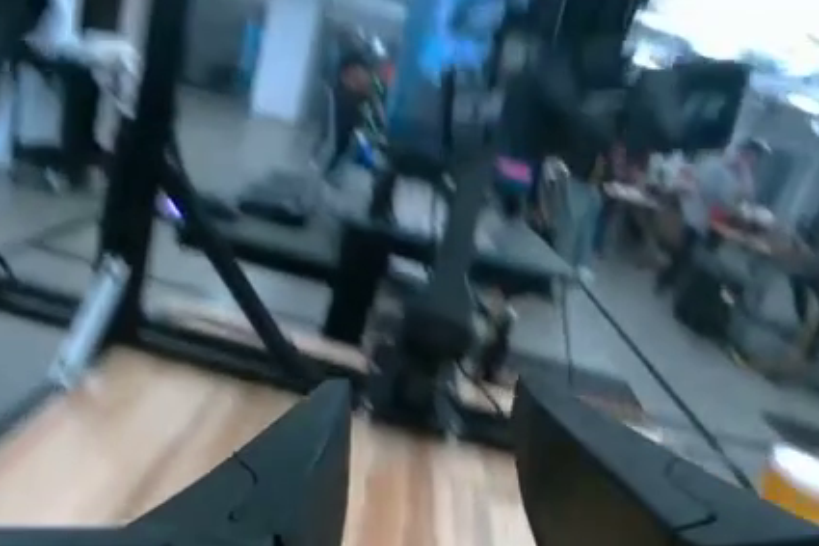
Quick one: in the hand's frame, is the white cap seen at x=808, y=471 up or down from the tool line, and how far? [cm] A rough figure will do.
The gripper should go 19 centimetres down.
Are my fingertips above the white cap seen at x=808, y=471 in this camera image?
Yes.
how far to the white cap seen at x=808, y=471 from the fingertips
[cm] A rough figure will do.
That's about 41 centimetres.
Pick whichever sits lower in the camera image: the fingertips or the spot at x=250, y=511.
In the camera image, the spot at x=250, y=511 appears lower than the fingertips.
